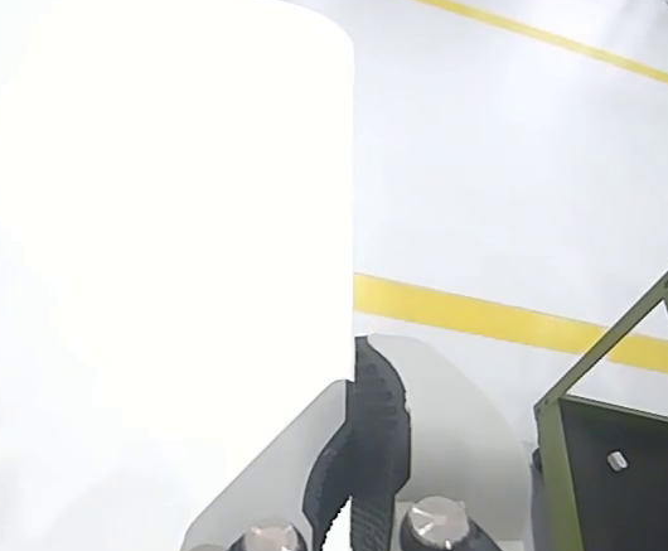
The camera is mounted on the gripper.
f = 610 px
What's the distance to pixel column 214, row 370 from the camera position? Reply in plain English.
29 centimeters or so.

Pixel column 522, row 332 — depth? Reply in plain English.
That's 130 centimeters.

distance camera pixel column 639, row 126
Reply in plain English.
About 211 centimeters from the camera.

